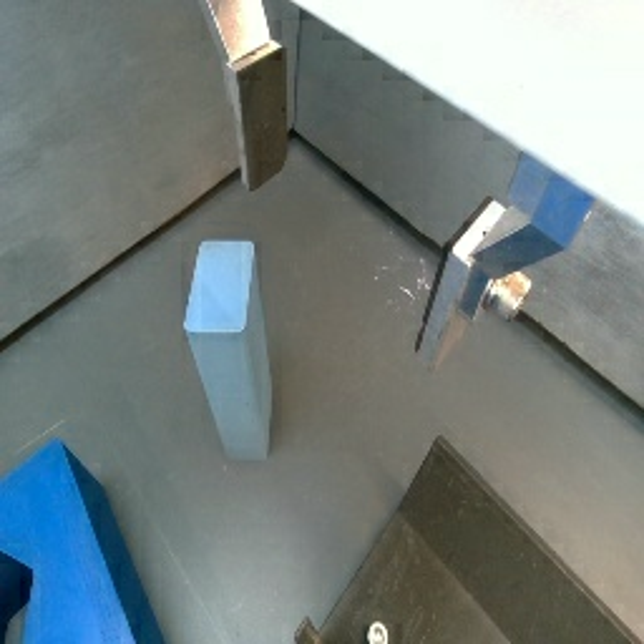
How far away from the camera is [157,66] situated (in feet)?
1.03

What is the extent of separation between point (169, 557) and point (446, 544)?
5.94 inches

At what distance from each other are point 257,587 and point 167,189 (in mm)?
243

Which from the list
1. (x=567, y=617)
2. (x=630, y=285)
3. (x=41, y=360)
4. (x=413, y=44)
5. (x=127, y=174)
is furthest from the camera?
(x=127, y=174)

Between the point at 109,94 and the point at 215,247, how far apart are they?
0.19 meters

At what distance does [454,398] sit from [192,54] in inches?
11.55

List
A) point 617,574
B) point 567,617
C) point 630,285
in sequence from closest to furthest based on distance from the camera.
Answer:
point 567,617 < point 617,574 < point 630,285

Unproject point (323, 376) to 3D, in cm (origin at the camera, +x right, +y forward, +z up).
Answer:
(0.6, 27.0, -2.6)

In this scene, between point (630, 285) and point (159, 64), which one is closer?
point (630, 285)

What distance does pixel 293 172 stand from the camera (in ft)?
1.22

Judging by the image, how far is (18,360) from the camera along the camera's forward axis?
275 mm

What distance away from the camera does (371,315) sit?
0.29 metres

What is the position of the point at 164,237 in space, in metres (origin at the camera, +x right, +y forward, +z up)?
(-0.126, 0.332, 0.055)

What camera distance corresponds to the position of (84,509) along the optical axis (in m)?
0.18

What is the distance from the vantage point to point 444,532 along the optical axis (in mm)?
208

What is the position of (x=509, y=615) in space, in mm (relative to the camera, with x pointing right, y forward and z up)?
(96, 192, -107)

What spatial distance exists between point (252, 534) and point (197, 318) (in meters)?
0.11

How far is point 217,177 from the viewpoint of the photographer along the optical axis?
0.35m

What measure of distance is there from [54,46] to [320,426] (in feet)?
0.91

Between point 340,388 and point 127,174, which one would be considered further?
point 127,174

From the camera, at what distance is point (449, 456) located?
0.20 m

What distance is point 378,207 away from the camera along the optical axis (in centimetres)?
35.0

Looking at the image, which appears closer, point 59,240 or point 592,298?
point 592,298
